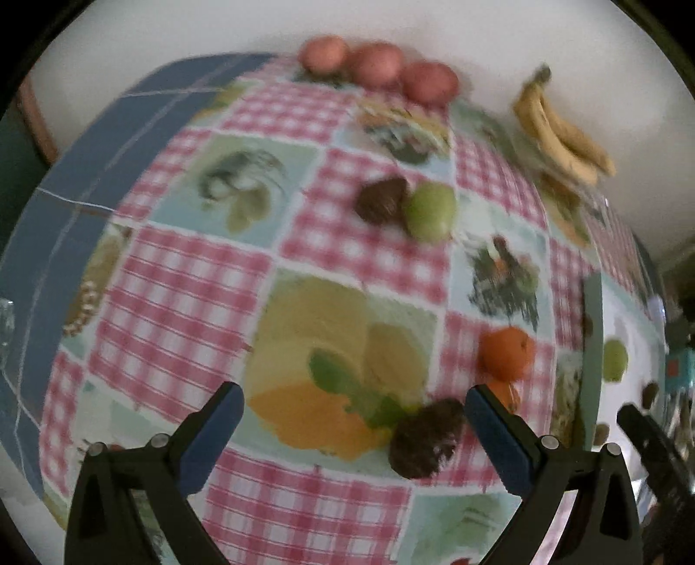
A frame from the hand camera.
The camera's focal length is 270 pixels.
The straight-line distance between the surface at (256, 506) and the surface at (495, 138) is 48.9 centimetres.
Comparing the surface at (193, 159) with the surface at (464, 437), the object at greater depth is the surface at (193, 159).
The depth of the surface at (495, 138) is 29.4 centimetres.
